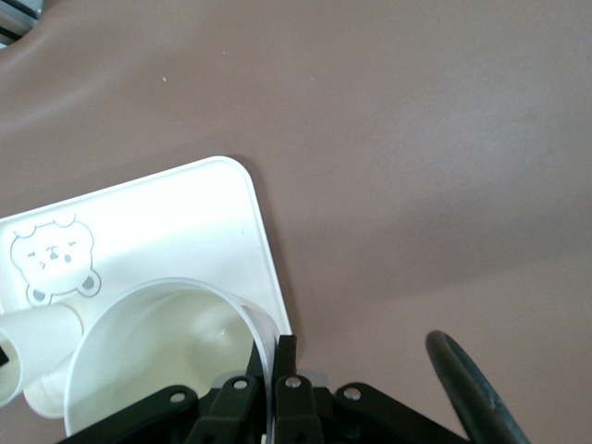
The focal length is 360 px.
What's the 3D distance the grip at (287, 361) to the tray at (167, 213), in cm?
26.3cm or so.

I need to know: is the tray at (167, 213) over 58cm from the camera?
no

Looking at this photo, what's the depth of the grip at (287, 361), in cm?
Roughly 13.5cm from the viewpoint.

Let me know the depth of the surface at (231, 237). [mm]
Roughly 350mm from the viewpoint.

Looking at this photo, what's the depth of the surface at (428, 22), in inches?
It's roughly 12.2in from the lens.

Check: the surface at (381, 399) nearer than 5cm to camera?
no

